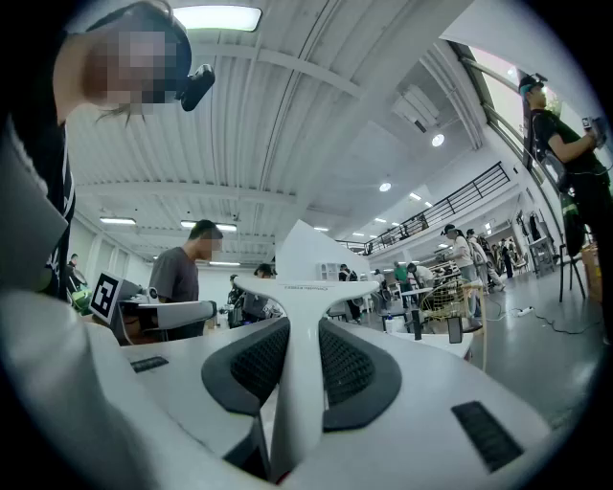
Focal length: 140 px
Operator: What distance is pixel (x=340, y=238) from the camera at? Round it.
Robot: Approximately 808 centimetres
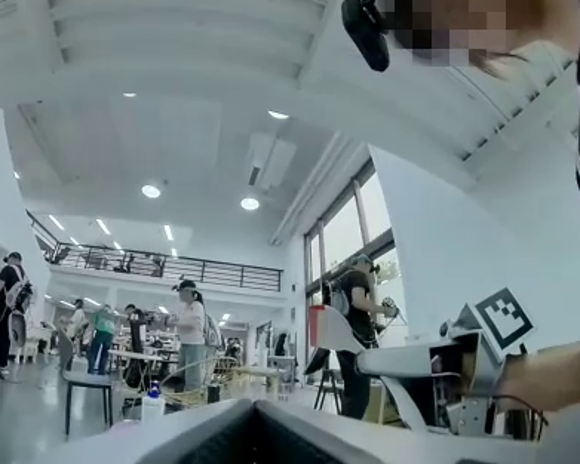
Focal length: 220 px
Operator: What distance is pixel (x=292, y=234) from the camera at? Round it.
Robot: Approximately 694 centimetres
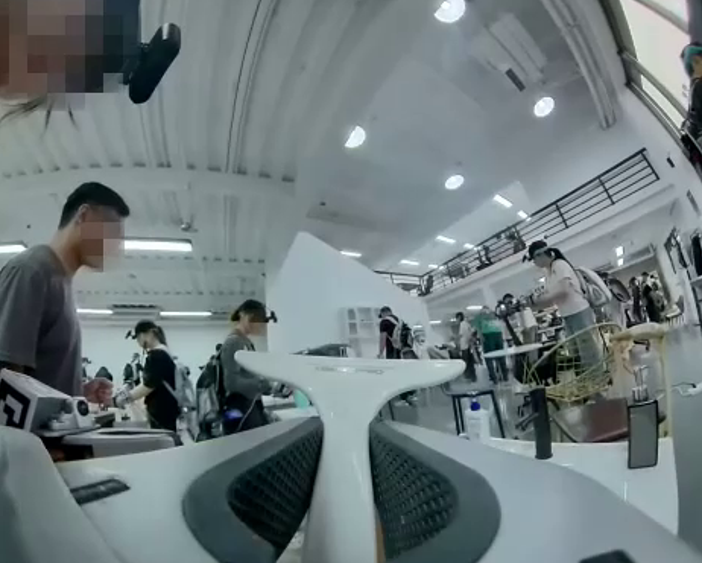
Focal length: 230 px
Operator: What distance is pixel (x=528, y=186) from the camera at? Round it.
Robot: Approximately 501 centimetres
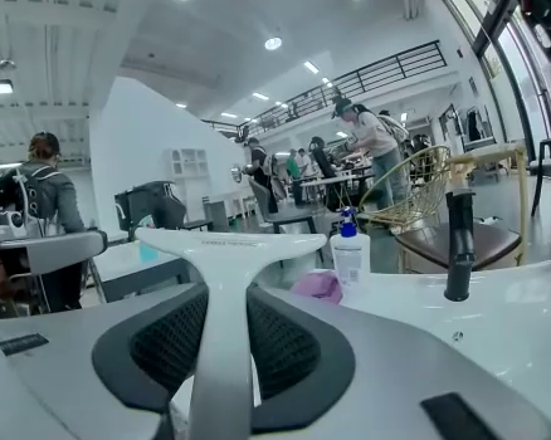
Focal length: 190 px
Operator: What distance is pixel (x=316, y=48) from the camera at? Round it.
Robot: Approximately 468 centimetres
